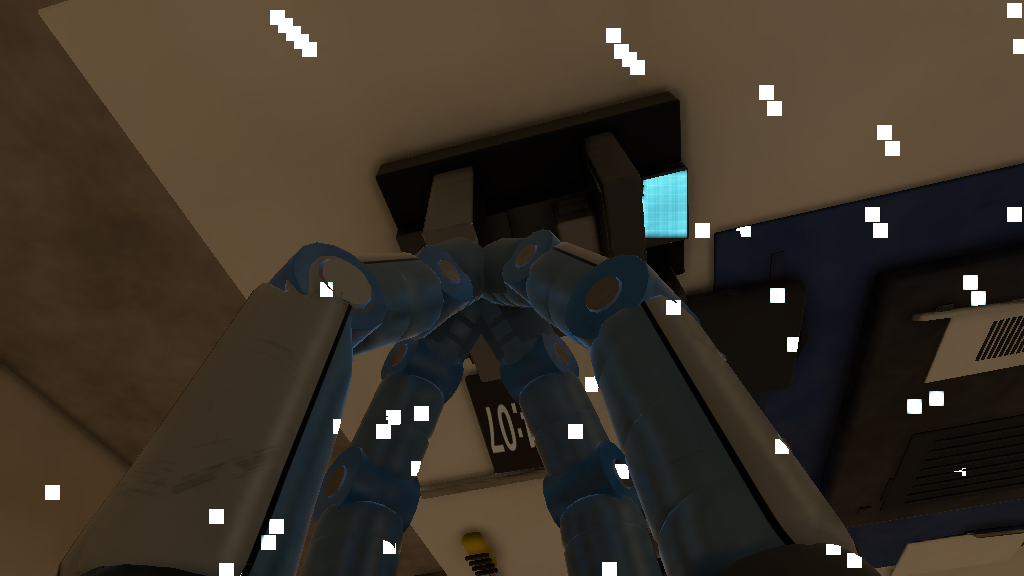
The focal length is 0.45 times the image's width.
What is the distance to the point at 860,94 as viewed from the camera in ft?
1.059

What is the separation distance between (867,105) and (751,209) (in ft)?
0.314

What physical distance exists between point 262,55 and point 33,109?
3.638 ft

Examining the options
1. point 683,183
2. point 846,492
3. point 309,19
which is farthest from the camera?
point 846,492

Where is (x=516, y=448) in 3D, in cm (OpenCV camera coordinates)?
(0.5, 17.3, 52.1)

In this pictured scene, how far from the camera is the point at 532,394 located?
12.4 cm

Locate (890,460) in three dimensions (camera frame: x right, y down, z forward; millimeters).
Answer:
(422, 192, 538)

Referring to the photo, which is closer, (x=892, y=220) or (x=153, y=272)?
(x=892, y=220)

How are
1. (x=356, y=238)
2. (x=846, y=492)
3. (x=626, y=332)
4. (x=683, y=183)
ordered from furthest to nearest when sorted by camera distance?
1. (x=846, y=492)
2. (x=356, y=238)
3. (x=683, y=183)
4. (x=626, y=332)

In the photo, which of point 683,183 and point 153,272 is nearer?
point 683,183

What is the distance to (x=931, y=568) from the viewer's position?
0.767m

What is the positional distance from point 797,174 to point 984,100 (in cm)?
12.4

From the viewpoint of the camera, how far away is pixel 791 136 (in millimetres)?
338

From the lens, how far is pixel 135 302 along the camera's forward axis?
1.286m

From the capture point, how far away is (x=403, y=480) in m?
0.114

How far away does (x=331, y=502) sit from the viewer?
107 millimetres

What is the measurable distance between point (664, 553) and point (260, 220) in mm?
371

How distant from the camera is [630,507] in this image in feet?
0.350

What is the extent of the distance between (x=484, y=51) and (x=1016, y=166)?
1.310 feet

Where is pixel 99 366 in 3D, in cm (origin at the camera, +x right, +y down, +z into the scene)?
(-120.8, 23.0, 141.3)

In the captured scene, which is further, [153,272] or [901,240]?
[153,272]

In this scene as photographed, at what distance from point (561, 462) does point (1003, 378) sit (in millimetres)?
579

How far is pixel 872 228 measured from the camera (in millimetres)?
382
